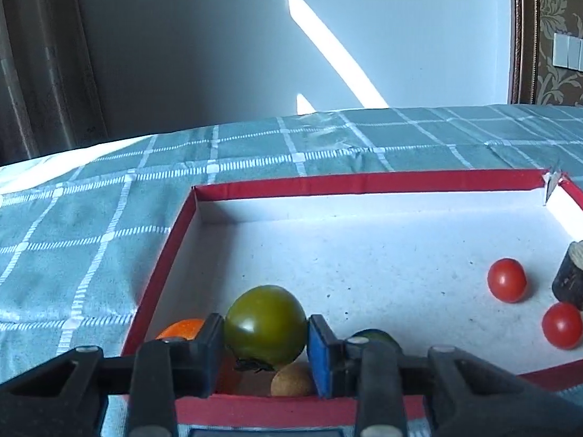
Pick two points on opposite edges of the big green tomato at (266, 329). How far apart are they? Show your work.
Real size ≈ 3.3 cm
Opposite edges: (265, 285), (267, 371)
Size in pixels = √((267 - 265)² + (371 - 285)²) = 86 px
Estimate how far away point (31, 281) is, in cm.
27.0
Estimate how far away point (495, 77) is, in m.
0.88
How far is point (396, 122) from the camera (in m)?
0.51
